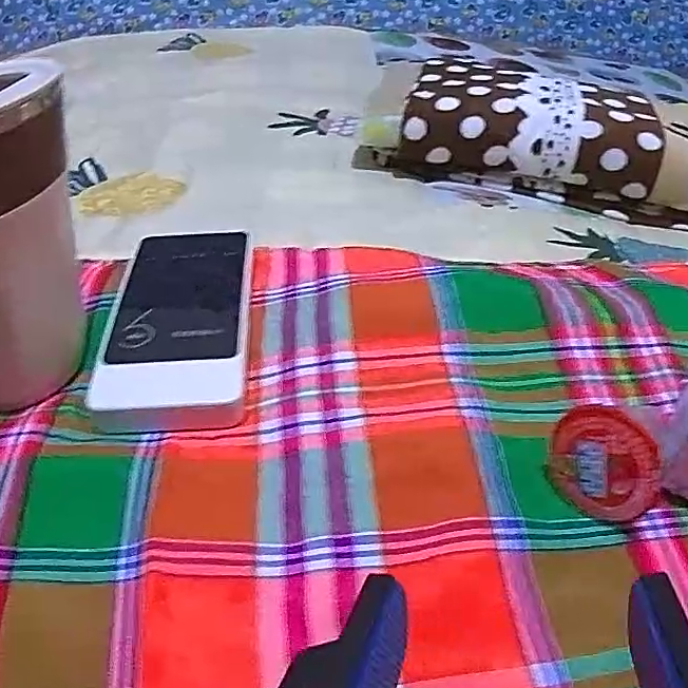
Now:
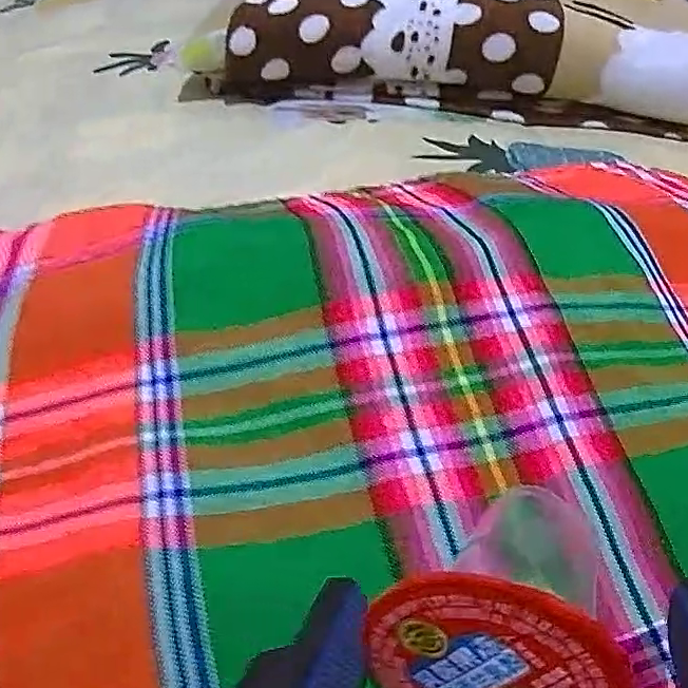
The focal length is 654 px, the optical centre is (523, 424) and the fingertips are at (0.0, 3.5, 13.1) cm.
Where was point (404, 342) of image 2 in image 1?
[593, 352]
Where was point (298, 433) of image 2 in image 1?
[542, 390]
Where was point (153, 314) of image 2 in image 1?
[449, 318]
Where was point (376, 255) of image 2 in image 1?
[575, 306]
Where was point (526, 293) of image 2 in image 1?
[656, 336]
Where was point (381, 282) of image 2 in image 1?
[579, 321]
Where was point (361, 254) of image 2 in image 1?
[566, 305]
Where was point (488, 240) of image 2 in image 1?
[634, 305]
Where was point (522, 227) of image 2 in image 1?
[652, 301]
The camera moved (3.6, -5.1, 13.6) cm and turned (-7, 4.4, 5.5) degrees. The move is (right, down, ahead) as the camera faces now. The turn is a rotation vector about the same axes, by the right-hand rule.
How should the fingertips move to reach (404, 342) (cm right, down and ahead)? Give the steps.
Match in image 1: (593, 352)
Lens distortion: small
Corrected for the turn = (593, 352) rotated by (7, -4.4, -5.5) degrees = (532, 266)
Shift in x = 532 - 404 = 128 px
Pixels from centre = 532 - 523 = 9 px
Depth = (focal length * move right - pixels from centre * move ahead) / shift = (654 * 3.6 - 9 * 13.6) / 128 = (2354.4 - 122.4) / 128 = 2232 / 128 = 17.4 cm
Right of the camera = (x - centre x) * depth / focal length = (404 - 523) * 17.4 / 654 = -3.2 cm
Down from the camera = (y - centre y) * depth / focal length = (342 - 424) * 17.4 / 654 = -2.2 cm
Offset = (right, down, depth) - fingertips = (-3.2, -2.2, 17.4) - (0.0, 3.5, 13.1) = (-3.2, -5.7, 4.3) cm
Between the fingers? no
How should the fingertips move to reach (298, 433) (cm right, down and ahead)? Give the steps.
Match in image 1: (542, 390)
Lens distortion: small
Corrected for the turn = (542, 390) rotated by (7, -4.4, -5.5) degrees = (484, 310)
Shift in x = 484 - 298 = 186 px
Pixels from centre = 484 - 523 = -39 px
Depth = (focal length * move right - pixels from centre * move ahead) / shift = (654 * 3.6 - (-39) * 13.6) / 186 = (2354.4 - (-530.4)) / 186 = 2884.8 / 186 = 15.5 cm
Right of the camera: about -5.6 cm
Down from the camera: about 0.2 cm
Offset = (right, down, depth) - fingertips = (-5.6, 0.2, 15.5) - (0.0, 3.5, 13.1) = (-5.6, -3.3, 2.4) cm
Between the fingers? no
